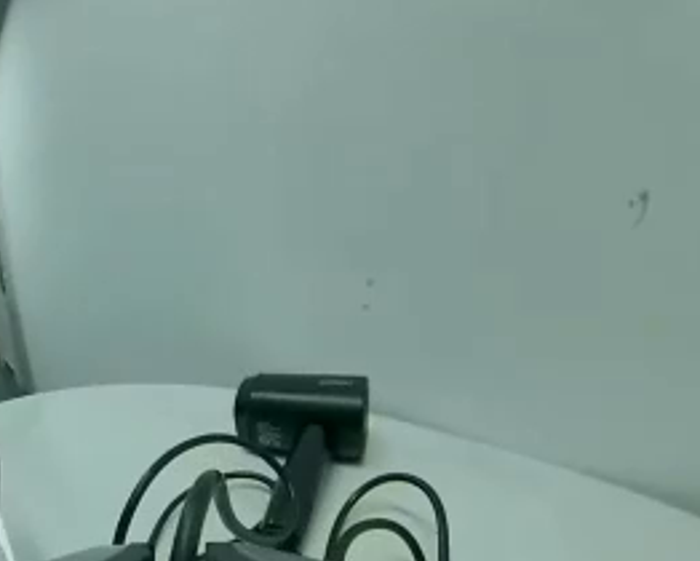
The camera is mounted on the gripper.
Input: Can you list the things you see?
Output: I see a black hair dryer, a looping dark cord, a white table and a pale wall with small marks.
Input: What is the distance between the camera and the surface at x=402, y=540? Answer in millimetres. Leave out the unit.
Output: 248
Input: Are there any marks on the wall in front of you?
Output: Yes, there are a few small dark marks on it.
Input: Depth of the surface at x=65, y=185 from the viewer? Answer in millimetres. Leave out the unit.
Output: 993
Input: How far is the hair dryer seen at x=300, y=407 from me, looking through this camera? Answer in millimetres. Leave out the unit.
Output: 336
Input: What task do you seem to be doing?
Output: Possibly picking up or moving a hair dryer.
